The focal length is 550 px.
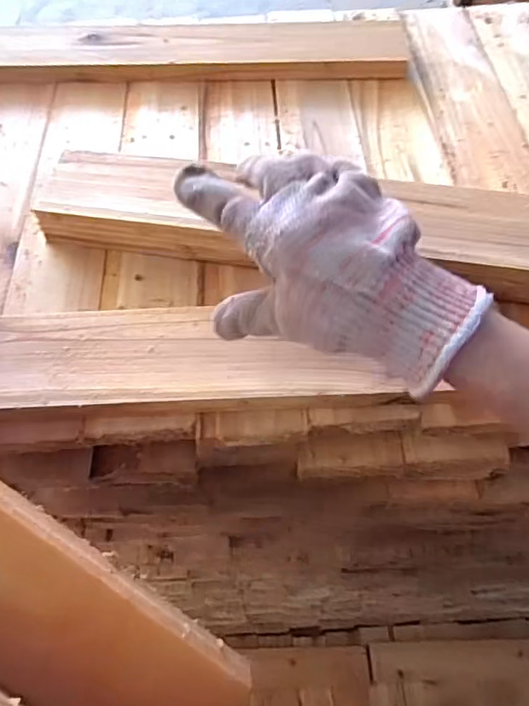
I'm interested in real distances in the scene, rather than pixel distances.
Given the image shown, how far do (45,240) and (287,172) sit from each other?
22.9 cm

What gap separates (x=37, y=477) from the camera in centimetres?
37.6

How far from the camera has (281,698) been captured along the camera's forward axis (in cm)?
114.0

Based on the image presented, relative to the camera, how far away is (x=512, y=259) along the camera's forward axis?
373 mm

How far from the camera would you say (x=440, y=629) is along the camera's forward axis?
1.198m

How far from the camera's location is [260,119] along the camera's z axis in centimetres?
51.0

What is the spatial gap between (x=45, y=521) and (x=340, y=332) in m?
0.171

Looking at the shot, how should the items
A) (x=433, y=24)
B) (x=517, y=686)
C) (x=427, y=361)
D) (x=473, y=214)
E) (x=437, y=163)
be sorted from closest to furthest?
(x=427, y=361)
(x=473, y=214)
(x=437, y=163)
(x=433, y=24)
(x=517, y=686)

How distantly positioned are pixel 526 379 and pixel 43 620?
25.0cm

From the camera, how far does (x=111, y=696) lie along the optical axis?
260 millimetres

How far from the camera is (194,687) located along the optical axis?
0.261 meters

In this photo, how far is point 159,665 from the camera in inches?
10.23

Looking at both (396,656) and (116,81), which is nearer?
(116,81)

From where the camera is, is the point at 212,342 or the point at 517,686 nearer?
the point at 212,342

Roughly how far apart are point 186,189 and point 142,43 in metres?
0.334

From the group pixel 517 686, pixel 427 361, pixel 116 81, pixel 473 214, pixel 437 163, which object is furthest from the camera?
pixel 517 686

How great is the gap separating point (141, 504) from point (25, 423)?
0.132 metres

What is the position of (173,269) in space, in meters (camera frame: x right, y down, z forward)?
(-0.071, -0.065, 0.416)

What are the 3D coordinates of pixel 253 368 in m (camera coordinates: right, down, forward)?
(-0.008, 0.009, 0.347)

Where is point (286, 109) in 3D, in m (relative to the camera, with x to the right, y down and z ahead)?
(0.019, -0.231, 0.517)

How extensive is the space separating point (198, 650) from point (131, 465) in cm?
14.3

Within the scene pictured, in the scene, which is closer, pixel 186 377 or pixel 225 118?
pixel 186 377

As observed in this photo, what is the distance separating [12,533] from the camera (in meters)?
0.248
